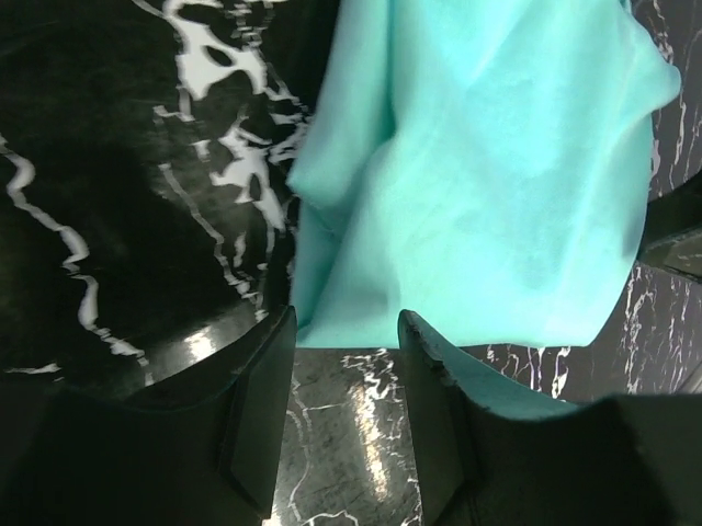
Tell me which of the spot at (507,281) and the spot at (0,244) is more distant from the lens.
spot at (507,281)

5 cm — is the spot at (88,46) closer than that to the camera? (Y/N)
N

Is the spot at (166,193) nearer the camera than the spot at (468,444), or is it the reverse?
spot at (468,444)

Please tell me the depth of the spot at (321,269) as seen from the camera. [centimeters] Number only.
15.9

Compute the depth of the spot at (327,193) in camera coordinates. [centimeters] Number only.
14.8

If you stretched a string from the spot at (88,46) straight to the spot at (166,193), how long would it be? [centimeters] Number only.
4.3

